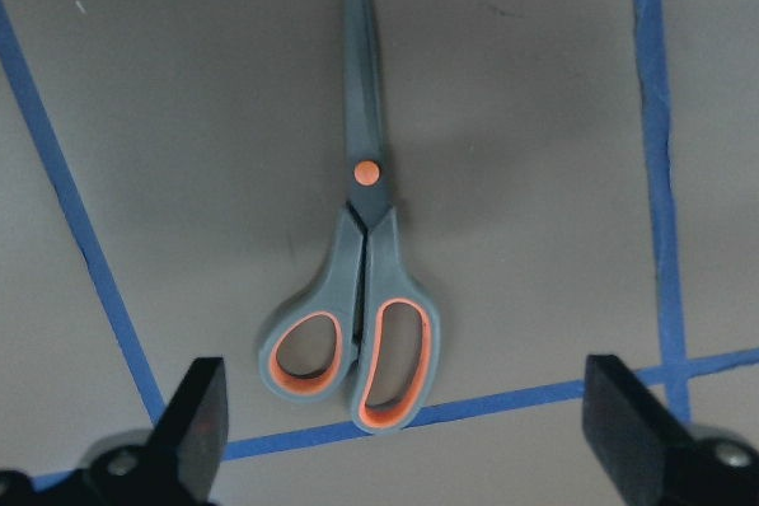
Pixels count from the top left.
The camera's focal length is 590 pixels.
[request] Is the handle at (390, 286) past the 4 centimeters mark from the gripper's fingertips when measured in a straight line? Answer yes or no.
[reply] yes
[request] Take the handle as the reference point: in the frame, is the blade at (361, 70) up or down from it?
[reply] up
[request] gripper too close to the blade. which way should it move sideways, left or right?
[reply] right
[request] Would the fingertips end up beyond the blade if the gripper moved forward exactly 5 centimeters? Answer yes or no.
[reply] no
